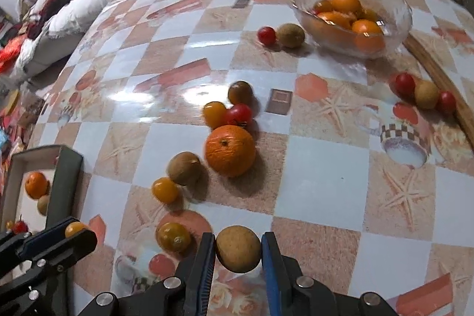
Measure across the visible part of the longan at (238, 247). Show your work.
True size ≈ 2.5 cm
Edge pixels: (238, 225), (238, 273)
Size in pixels = 273 − 225 = 48 px
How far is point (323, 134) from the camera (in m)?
0.164
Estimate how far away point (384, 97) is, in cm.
15.8
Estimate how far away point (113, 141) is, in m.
0.216
